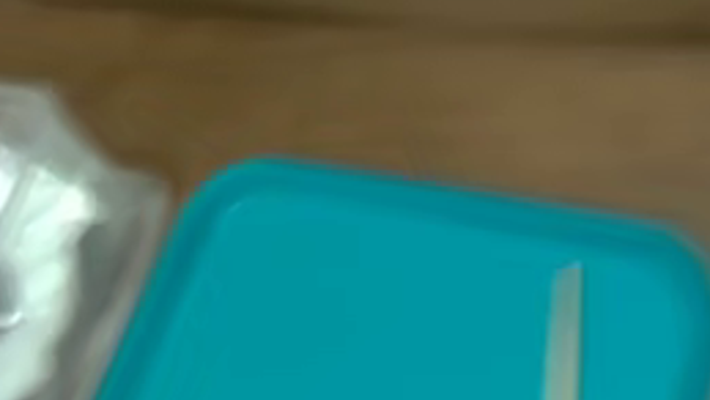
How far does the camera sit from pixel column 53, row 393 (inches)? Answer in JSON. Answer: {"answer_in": 19.9}
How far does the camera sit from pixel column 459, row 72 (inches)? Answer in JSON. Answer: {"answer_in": 20.2}
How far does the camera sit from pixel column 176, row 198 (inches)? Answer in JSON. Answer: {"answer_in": 21.7}
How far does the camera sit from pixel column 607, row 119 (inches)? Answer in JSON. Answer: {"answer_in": 18.2}
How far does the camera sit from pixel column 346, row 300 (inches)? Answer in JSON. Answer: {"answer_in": 18.5}
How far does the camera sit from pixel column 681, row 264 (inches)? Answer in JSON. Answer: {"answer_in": 15.9}
